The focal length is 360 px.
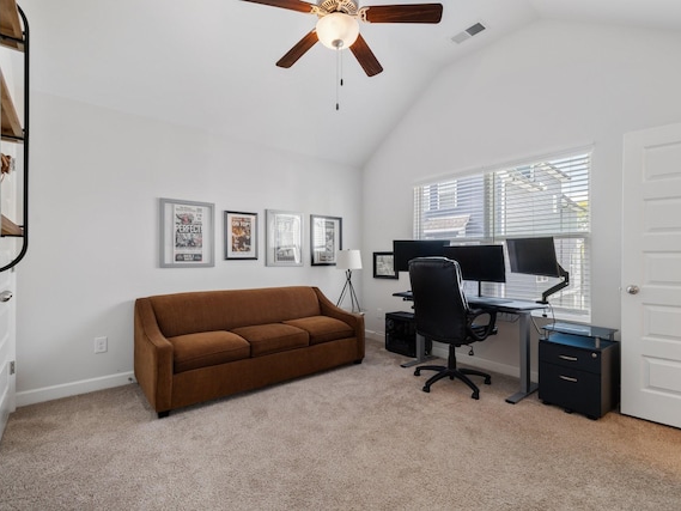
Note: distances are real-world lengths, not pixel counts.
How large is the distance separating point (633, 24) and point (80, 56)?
4.37 metres

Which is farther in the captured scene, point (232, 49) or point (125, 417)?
point (232, 49)

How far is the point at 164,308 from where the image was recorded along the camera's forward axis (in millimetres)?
3316

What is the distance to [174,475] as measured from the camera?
78.2 inches

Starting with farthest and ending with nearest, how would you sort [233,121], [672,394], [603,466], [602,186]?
1. [233,121]
2. [602,186]
3. [672,394]
4. [603,466]

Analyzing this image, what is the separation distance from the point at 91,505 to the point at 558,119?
14.3 ft

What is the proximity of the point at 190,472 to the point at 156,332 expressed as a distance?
131 centimetres

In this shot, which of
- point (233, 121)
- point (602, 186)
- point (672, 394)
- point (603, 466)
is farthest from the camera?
point (233, 121)

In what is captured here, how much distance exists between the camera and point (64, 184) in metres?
3.02

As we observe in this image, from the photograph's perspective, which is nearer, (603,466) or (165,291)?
(603,466)

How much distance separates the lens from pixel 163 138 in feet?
11.6

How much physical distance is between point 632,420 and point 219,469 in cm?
289

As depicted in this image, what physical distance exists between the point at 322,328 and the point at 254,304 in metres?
0.80

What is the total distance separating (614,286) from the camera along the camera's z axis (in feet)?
9.79

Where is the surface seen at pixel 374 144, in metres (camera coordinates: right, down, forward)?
(0.46, -1.55, 5.00)

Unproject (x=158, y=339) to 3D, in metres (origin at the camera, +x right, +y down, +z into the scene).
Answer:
(-1.44, 0.66, 2.82)

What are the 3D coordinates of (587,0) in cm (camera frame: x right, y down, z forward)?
(189, -196, 278)

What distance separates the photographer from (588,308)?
3183mm

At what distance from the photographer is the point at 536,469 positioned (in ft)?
6.74

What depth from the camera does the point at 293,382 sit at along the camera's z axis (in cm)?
341

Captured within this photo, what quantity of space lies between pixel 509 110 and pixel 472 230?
127 cm

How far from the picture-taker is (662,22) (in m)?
2.63

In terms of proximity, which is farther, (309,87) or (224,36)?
(309,87)
